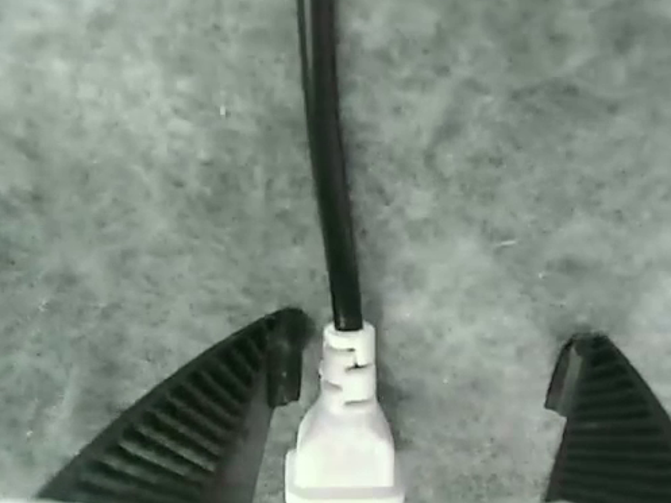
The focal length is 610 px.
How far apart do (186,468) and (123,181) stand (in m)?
0.049

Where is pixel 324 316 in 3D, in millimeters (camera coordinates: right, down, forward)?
(-2, 12, 117)

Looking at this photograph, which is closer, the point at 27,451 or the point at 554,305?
the point at 554,305

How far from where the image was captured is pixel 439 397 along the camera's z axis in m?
0.123

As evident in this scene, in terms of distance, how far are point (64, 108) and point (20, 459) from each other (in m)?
0.080

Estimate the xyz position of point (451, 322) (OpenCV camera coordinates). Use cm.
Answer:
(2.2, 1.4, 11.6)

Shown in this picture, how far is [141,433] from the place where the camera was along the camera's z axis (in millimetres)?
91

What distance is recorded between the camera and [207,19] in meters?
0.094

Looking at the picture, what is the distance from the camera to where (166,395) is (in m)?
0.099

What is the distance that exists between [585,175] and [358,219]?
0.039m

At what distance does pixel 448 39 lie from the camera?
94 millimetres

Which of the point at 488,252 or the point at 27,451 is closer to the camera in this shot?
the point at 488,252

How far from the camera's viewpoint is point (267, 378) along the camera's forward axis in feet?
0.369

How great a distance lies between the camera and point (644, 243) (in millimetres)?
107

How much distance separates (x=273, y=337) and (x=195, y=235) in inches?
0.92

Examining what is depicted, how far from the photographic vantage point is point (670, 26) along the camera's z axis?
9.1cm

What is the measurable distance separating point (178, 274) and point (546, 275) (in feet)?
0.221

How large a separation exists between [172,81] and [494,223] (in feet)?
0.196

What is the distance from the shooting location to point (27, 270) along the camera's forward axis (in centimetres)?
11.5

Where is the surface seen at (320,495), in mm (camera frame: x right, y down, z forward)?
(-3, 47, 120)
